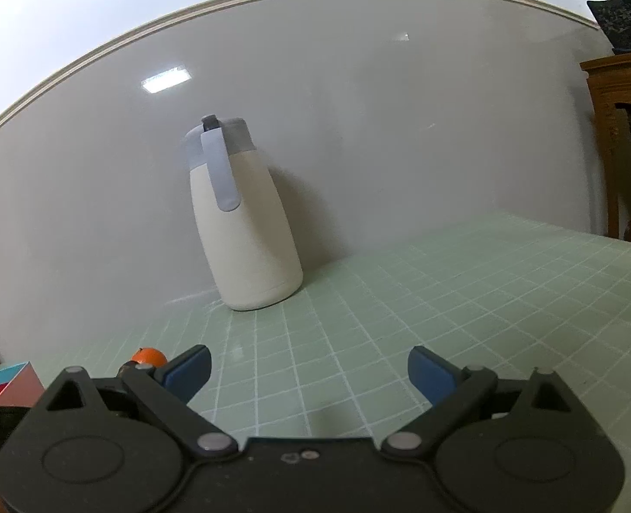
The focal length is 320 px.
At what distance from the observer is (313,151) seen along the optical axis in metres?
0.518

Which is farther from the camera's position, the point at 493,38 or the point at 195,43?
the point at 493,38

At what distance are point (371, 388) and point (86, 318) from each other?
0.582 meters

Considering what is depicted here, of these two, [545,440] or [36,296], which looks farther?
[36,296]

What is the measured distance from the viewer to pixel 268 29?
1.526 feet

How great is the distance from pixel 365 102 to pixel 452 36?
10.64 inches

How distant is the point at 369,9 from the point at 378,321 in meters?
0.567

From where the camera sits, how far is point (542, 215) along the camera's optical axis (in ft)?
1.981

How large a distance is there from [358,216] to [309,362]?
1.084ft

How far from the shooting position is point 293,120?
1.653 ft

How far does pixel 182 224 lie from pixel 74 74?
0.406 meters

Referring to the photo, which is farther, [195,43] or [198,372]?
[195,43]

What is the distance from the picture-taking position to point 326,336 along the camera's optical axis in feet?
1.012

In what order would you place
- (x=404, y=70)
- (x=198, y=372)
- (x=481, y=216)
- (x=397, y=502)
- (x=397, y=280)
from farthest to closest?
1. (x=481, y=216)
2. (x=404, y=70)
3. (x=397, y=280)
4. (x=198, y=372)
5. (x=397, y=502)

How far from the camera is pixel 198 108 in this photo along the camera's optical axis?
1.569 feet

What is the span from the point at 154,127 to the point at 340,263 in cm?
39.8

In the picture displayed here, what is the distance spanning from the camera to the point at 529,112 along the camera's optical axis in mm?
555

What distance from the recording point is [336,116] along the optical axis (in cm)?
51.1

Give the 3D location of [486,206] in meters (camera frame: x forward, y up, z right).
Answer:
(0.579, 0.104, 0.345)

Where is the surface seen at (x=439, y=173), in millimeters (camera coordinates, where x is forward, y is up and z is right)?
(553, 156, 230)

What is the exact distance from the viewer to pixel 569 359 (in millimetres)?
161

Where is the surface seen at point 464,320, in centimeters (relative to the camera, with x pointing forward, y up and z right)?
(25.9, -5.5, 13.2)

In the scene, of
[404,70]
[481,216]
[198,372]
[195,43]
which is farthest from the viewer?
[481,216]
